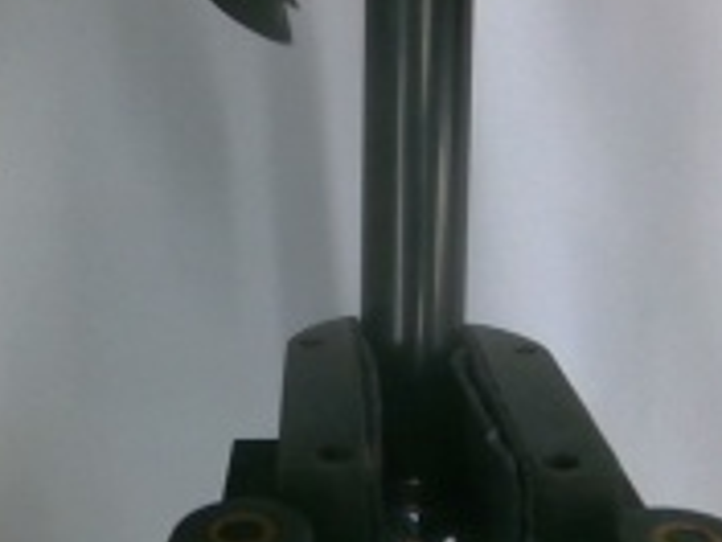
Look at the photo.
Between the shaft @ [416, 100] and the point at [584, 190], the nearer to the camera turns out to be the shaft @ [416, 100].
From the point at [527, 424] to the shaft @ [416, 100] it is 3.1 centimetres.
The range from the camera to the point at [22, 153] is 19.3 centimetres.
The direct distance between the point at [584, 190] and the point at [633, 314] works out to 2.6 centimetres.
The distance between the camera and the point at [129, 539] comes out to 17.3 centimetres.
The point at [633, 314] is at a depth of 17.4 centimetres.
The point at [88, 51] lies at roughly 19.7 centimetres from the camera.
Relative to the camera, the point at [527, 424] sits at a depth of 7.6 centimetres.
